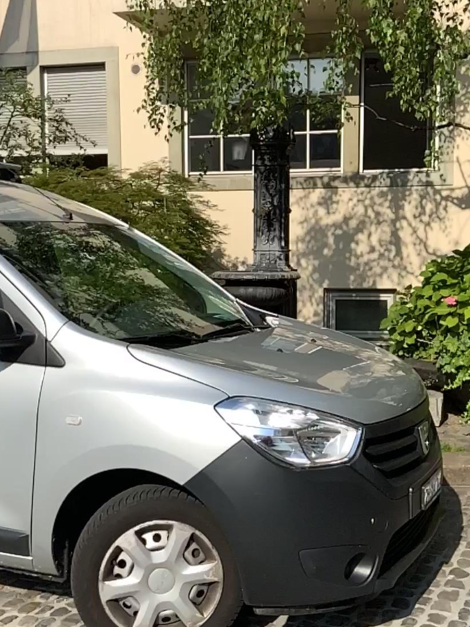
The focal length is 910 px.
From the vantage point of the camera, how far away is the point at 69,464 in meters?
3.19

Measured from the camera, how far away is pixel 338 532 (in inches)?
118

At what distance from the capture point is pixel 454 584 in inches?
143

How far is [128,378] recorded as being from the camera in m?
3.19

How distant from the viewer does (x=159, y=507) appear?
3094 mm

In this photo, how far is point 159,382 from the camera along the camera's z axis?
3.14m

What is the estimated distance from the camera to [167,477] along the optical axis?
306 centimetres

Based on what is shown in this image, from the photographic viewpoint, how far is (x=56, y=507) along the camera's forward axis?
10.5 feet

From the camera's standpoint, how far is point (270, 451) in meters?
2.92
